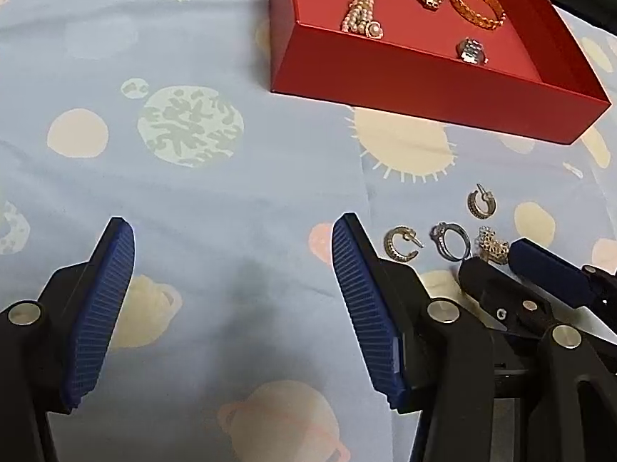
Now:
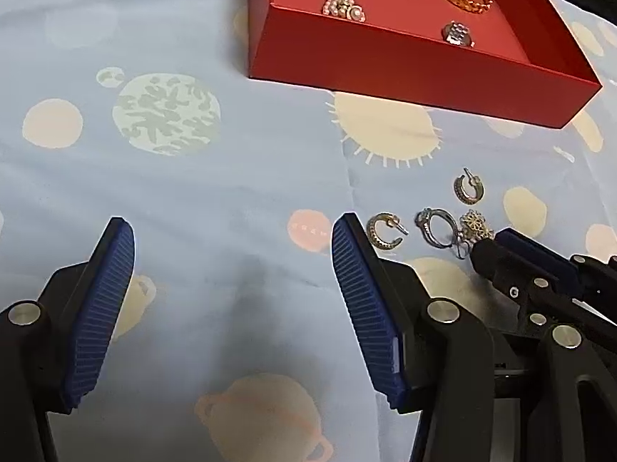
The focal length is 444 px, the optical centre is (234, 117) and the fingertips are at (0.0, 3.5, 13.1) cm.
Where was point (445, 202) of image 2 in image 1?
[459, 216]
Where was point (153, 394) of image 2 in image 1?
[169, 401]
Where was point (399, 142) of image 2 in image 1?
[416, 157]
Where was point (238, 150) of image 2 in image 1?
[260, 164]
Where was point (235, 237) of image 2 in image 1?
[255, 249]
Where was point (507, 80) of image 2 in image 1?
[519, 98]
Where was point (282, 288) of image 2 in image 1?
[302, 299]
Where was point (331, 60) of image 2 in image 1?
[351, 76]
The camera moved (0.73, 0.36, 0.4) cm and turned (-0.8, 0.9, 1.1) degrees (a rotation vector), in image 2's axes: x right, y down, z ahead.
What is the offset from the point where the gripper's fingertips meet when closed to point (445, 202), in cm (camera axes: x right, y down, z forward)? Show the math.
In image 1: (459, 216)
Lens distortion: too large to triangulate
Depth by eye ≈ 20.6 cm
Right of the camera ≈ 10.8 cm
Down from the camera ≈ 4.3 cm
From the fingertips = (right, down, depth) − fingertips = (10.8, 4.3, 20.6) − (0.0, 3.5, 13.1) = (10.8, 0.8, 7.5) cm
Between the fingers? no
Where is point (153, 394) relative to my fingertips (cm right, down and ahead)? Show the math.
In image 1: (169, 401)
Lens distortion: too large to triangulate
Depth by eye ≈ 13.4 cm
Right of the camera ≈ -2.9 cm
Down from the camera ≈ 9.9 cm
From the fingertips = (right, down, depth) − fingertips = (-2.9, 9.9, 13.4) − (0.0, 3.5, 13.1) = (-2.9, 6.4, 0.3) cm
Between the fingers? no
